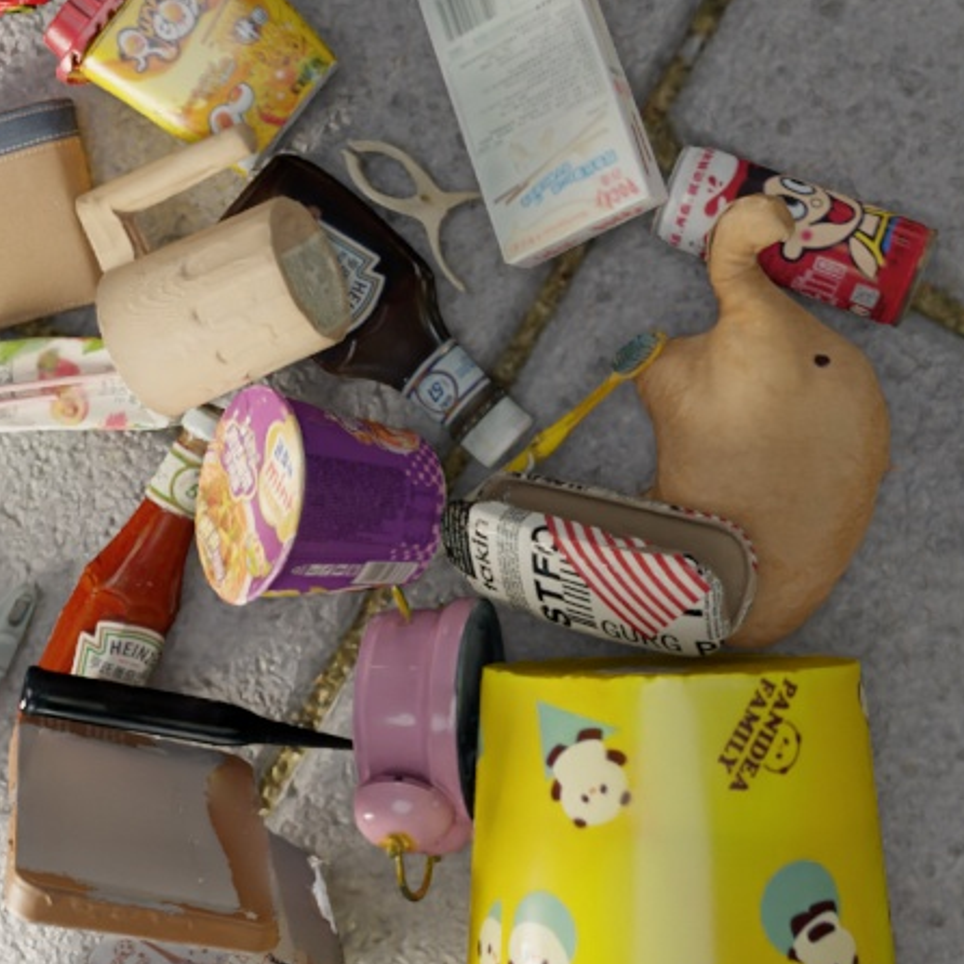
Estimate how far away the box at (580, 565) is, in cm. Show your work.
Endpoints: (442, 527), (752, 599)
Actual size ≈ 15.7 cm
Apparent size = √((752 − 442)² + (599 − 527)²) = 318 px
Focal length ≈ 1980 px
Distance = focal length × actual size ÷ apparent size = 1980 × 15.7 ÷ 318 = 97.8 cm
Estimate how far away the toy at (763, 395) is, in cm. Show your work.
Endpoints: (766, 196), (737, 649)
Actual size ≈ 22.6 cm
Apparent size = √((766 − 737)² + (649 − 196)²) = 454 px
Distance = focal length × actual size ÷ apparent size = 1980 × 22.6 ÷ 454 = 98.6 cm
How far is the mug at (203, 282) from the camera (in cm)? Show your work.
Endpoints: (101, 336), (328, 234)
Actual size ≈ 12.7 cm
Apparent size = √((328 − 101)² + (336 − 234)²) = 249 px
Distance = focal length × actual size ÷ apparent size = 1980 × 12.7 ÷ 249 = 101.0 cm
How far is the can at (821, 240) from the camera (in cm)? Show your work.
Endpoints: (668, 186), (917, 278)
Actual size ≈ 13.4 cm
Apparent size = √((917 − 668)² + (278 − 186)²) = 265 px
Distance = focal length × actual size ÷ apparent size = 1980 × 13.4 ÷ 265 = 100.1 cm
